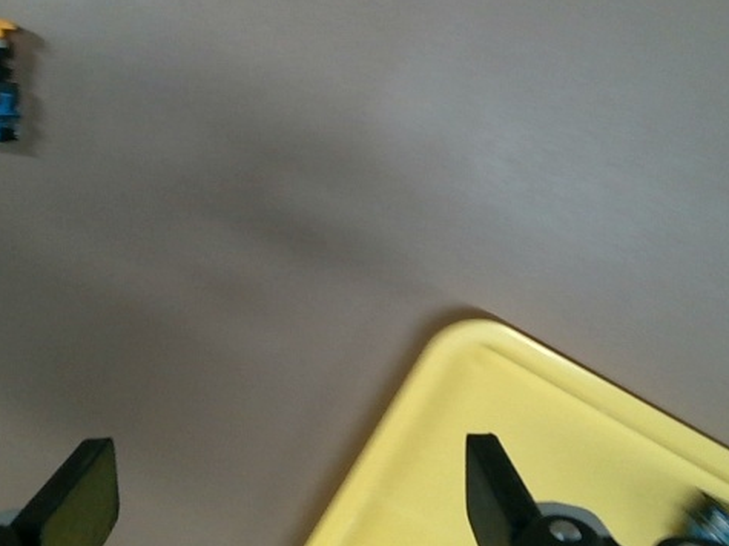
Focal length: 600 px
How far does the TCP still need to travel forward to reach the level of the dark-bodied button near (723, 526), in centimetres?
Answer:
approx. 17.5 centimetres
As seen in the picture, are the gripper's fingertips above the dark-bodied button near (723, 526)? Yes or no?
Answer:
yes
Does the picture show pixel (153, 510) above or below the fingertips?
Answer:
below
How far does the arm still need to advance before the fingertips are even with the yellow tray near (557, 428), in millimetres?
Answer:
approx. 211 millimetres
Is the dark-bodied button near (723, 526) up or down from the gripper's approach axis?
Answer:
down
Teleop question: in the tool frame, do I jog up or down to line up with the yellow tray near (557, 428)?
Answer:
down
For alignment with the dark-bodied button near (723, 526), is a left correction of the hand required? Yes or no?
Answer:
no
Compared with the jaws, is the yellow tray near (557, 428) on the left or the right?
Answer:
right
